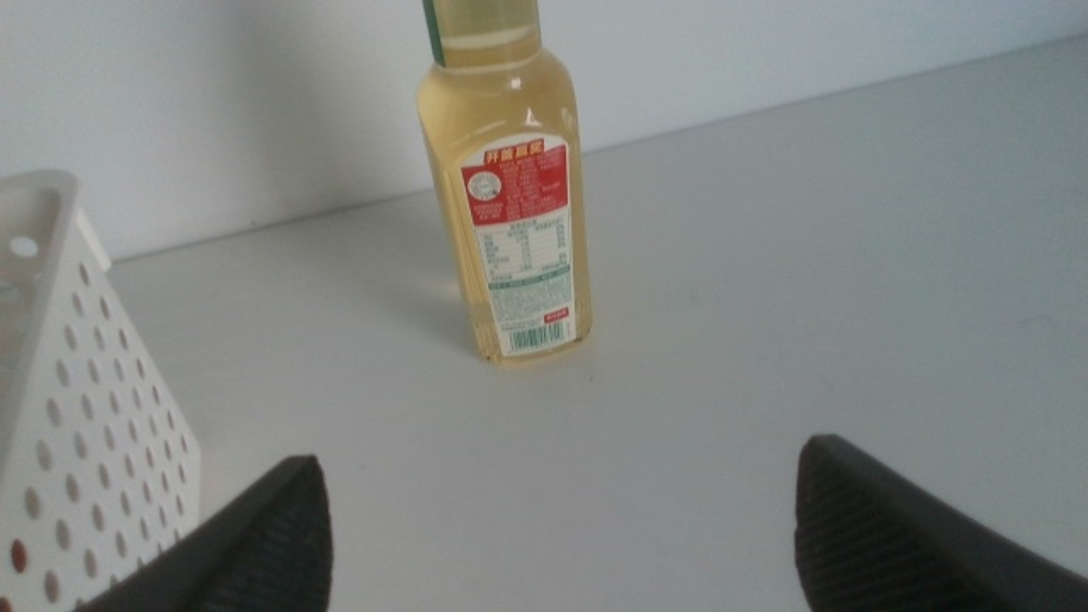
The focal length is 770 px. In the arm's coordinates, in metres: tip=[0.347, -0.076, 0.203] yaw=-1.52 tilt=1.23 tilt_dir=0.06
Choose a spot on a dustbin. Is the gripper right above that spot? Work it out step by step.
Dustbin: at (77, 391)
Where the gripper would land: below the image
Offset right in the image ~ -0.149 m
Offset up in the image ~ 0.094 m
Image right, in the arm's axes = (cos(yaw), sin(yaw)) = (cos(-1.52), sin(-1.52)) = (0.051, -0.999)
Image up, in the arm's axes = (-sin(yaw), cos(yaw)) = (0.999, 0.051)
Move = offset right * image right + offset up * image up = -0.149 * (0.051, -0.999) + 0.094 * (0.999, 0.051) = (0.086, 0.154) m
Target = tip + move = (0.347, -0.076) + (0.086, 0.154) = (0.433, 0.078) m
Distance to move = sqrt(0.086**2 + 0.154**2) = 0.176 m
Lined up (within 0.02 m)? 0.176 >= 0.02, so no
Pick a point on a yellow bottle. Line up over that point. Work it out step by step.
Yellow bottle: at (509, 221)
Where the gripper would land: below the image
Offset right in the image ~ -0.021 m
Offset up in the image ~ 0.178 m
Image right, in the arm's axes = (cos(yaw), sin(yaw)) = (cos(-1.52), sin(-1.52)) = (0.051, -0.999)
Image up, in the arm's axes = (-sin(yaw), cos(yaw)) = (0.999, 0.051)
Move = offset right * image right + offset up * image up = -0.021 * (0.051, -0.999) + 0.178 * (0.999, 0.051) = (0.177, 0.030) m
Target = tip + move = (0.347, -0.076) + (0.177, 0.030) = (0.524, -0.046) m
Distance to move = sqrt(0.177**2 + 0.030**2) = 0.180 m
Lined up before the move (within 0.02 m)? 0.180 >= 0.02, so no
